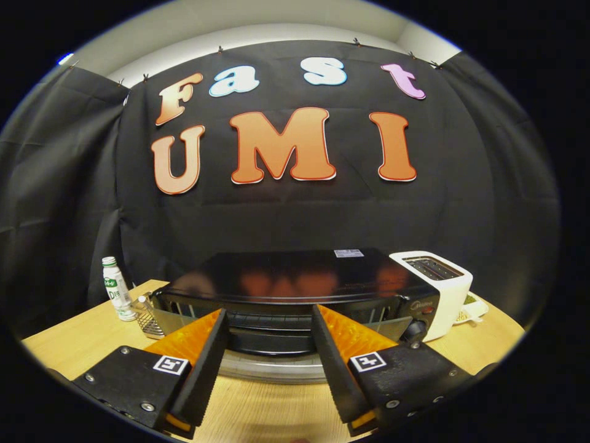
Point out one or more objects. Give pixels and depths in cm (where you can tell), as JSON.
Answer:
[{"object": "black toaster oven", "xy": [292, 274]}, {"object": "white slot toaster", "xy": [442, 286]}, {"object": "small pale dish", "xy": [472, 309]}, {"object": "green cap", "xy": [109, 261], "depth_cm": 27.8}, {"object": "door", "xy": [267, 344]}, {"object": "wooden table", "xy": [70, 344]}]

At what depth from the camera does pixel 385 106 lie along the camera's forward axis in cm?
58.0

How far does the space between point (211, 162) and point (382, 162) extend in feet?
1.909

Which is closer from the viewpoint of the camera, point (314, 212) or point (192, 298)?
point (192, 298)

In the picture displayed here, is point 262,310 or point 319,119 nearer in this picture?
point 262,310

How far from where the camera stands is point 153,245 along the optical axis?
0.681 meters

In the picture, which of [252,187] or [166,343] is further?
[252,187]

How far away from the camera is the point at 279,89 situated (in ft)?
1.951

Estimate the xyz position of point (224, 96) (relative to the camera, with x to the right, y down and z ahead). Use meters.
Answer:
(-0.252, -0.572, 0.610)

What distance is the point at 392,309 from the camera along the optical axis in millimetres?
160

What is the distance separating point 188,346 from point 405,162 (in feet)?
2.466

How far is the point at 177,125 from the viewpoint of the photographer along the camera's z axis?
0.632 meters

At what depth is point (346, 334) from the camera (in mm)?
100

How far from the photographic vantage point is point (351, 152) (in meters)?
0.603

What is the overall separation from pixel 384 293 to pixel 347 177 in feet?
1.673

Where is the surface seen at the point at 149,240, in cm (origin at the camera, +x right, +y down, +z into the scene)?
(-60.2, 8.5, 67.4)

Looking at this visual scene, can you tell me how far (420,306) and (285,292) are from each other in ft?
0.452

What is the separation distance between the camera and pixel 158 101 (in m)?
0.624
